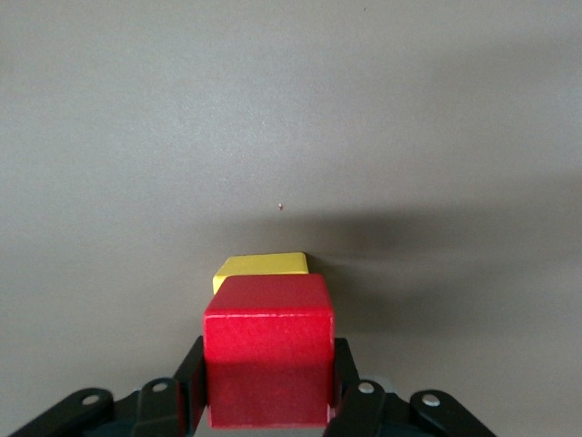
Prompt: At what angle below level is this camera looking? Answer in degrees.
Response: Approximately 83 degrees

